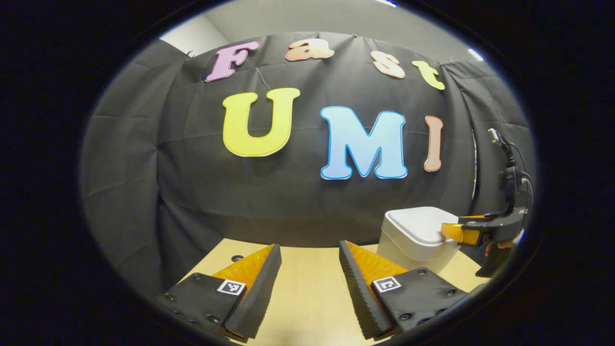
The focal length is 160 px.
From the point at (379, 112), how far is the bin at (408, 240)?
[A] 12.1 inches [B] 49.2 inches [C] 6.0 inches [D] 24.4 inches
[D] 24.4 inches
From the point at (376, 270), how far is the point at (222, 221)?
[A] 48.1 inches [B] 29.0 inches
[B] 29.0 inches
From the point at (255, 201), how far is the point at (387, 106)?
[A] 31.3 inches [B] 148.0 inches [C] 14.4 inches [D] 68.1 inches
[A] 31.3 inches
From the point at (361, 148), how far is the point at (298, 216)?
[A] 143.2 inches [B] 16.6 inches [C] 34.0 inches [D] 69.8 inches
[B] 16.6 inches
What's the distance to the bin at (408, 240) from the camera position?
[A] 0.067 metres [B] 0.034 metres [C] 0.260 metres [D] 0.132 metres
[C] 0.260 metres
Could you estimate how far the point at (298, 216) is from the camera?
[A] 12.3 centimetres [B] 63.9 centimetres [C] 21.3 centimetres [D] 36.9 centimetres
[B] 63.9 centimetres
